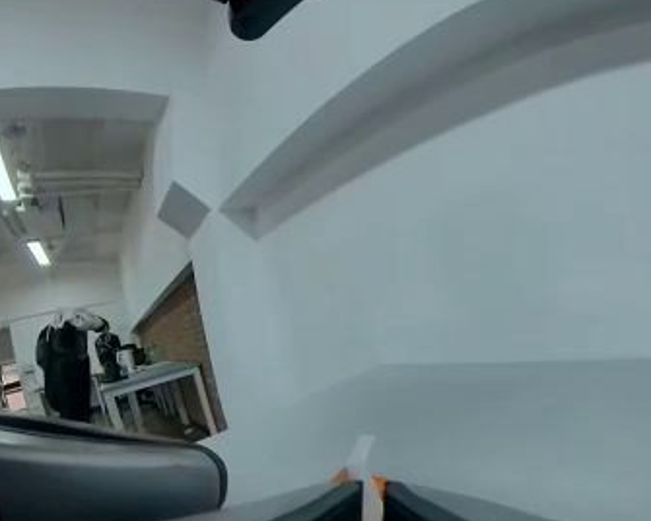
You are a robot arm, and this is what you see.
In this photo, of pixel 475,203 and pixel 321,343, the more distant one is pixel 321,343.
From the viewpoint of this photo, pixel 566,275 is 475 millimeters away.
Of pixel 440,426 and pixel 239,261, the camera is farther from pixel 239,261.
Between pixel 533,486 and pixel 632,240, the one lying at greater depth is pixel 632,240.
